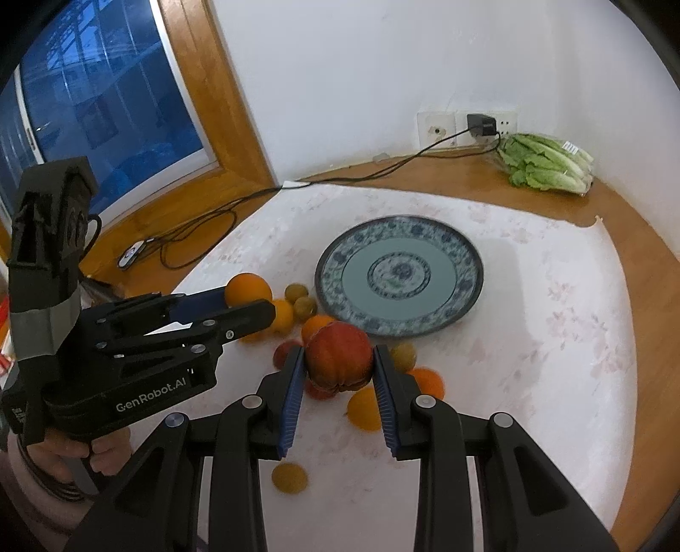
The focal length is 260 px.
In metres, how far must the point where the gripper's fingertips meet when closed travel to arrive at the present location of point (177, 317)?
0.114

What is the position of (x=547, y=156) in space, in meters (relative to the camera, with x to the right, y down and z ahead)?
(0.372, -0.232, 0.319)

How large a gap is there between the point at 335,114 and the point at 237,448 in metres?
0.553

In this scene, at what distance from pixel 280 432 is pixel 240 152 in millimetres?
541

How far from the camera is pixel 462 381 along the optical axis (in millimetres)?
187

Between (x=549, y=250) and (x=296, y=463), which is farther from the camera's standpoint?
(x=549, y=250)

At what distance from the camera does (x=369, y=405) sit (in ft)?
0.547

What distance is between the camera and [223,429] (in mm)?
62

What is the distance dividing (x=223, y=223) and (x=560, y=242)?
57.9cm

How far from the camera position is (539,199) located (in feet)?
1.082

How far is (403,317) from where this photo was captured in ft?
0.778

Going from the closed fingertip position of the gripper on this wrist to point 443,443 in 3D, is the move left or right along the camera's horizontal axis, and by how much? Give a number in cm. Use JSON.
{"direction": "right", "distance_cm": 2.7}

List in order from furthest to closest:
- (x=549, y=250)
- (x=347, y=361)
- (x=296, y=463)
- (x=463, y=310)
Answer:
(x=549, y=250) > (x=463, y=310) > (x=296, y=463) > (x=347, y=361)

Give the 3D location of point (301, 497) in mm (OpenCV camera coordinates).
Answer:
(-30, 161, 149)

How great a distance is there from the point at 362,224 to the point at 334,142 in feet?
0.926

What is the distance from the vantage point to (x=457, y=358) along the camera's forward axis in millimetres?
202

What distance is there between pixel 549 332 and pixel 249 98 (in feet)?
1.944

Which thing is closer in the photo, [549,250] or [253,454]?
[253,454]

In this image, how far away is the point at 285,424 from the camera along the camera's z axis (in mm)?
72

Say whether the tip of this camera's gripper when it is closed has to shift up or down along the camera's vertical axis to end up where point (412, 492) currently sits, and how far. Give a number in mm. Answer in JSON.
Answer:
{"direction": "down", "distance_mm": 111}

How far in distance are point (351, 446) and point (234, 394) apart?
0.398 ft

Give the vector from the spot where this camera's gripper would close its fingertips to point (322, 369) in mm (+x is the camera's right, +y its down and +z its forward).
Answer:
(-9, -1, -22)

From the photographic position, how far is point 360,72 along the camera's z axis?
0.385 m

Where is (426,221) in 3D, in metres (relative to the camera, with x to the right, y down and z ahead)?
(0.105, -0.079, 0.307)

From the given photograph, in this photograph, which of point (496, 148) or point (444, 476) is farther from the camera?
point (496, 148)

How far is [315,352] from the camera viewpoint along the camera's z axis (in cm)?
11.1

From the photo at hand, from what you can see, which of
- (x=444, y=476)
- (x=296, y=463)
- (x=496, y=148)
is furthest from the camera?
(x=496, y=148)
